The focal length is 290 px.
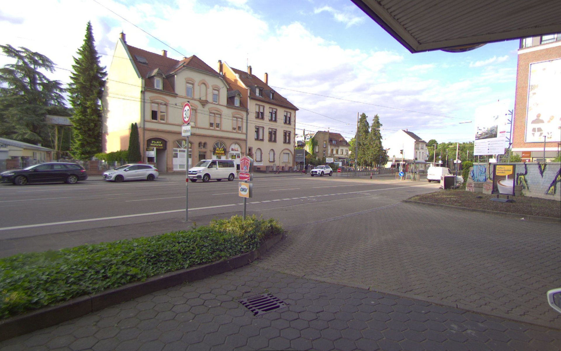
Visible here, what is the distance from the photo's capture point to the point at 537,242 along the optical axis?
589 centimetres

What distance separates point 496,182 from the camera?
1238cm

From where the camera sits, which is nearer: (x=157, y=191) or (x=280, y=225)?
(x=280, y=225)

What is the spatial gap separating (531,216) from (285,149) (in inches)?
1756

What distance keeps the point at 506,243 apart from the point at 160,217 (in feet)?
30.1

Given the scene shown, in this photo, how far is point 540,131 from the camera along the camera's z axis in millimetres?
31305

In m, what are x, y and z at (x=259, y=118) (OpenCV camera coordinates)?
(-3.70, -9.21, 46.83)

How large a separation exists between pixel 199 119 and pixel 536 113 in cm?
3947

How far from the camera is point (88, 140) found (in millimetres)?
39854

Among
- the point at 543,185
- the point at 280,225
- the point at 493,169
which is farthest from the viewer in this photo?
the point at 543,185

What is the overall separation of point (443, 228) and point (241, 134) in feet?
127

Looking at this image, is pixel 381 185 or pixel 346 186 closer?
pixel 346 186

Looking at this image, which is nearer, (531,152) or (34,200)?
(34,200)

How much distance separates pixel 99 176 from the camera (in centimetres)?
2510

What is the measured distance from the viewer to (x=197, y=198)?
43.1 feet

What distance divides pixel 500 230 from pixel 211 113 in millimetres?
37497

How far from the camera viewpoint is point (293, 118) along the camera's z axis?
5338cm

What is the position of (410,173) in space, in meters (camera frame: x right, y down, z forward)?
(16.30, -0.51, 36.58)

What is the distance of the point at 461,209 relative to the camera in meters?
10.4

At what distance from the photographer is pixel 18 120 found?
58269mm

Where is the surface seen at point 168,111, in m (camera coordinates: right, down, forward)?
(-13.89, -7.71, 34.93)

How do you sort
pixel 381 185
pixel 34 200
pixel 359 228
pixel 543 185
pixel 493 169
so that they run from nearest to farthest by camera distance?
pixel 359 228, pixel 34 200, pixel 493 169, pixel 543 185, pixel 381 185

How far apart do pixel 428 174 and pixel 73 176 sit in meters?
35.0
